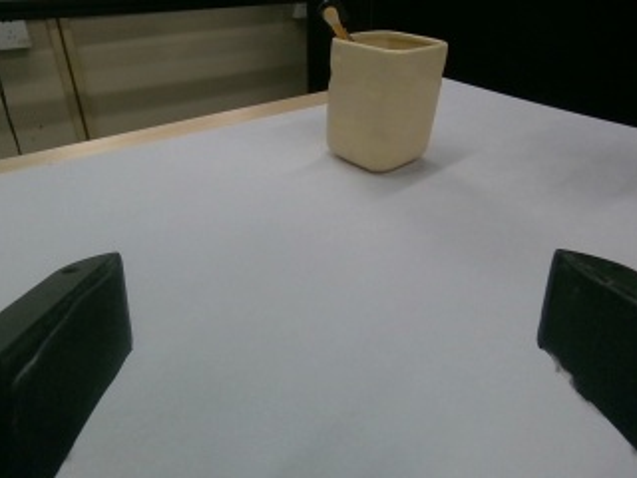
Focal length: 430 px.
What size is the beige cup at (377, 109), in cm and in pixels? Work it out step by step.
Real span ≈ 13.7 cm
Opposite edges: (367, 168), (392, 32)
Apparent span = √((392 − 367)² + (168 − 32)²) = 138 px
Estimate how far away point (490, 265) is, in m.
0.29
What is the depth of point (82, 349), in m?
0.07
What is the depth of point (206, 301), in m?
0.26
